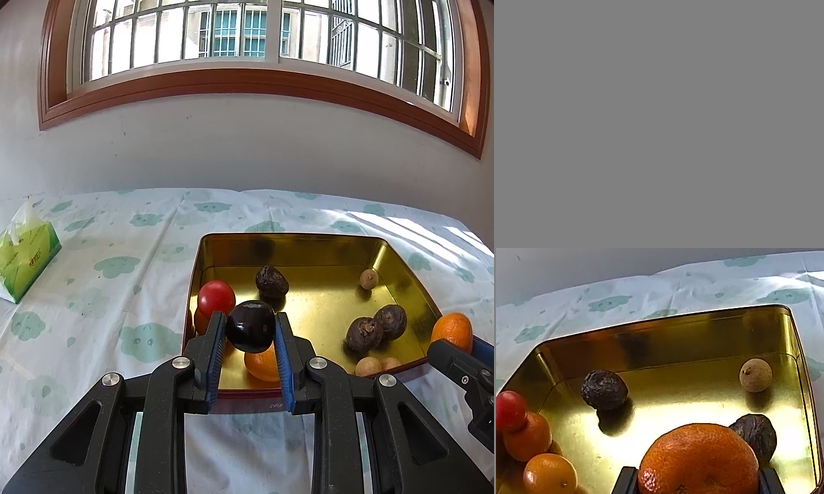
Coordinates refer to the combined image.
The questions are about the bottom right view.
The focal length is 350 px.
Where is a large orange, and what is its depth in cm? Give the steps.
Position in the image: (698, 481)
Opposite edges: (638, 483), (758, 483)
Size in the image = 758 - 638 = 120 px
Physical size ~ 3.8 cm
Depth = focal length * physical size / size in the image = 350 * 3.8 / 120 = 11.1 cm
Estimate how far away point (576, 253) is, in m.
0.66
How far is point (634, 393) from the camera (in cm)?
29.6
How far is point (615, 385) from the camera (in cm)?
27.9
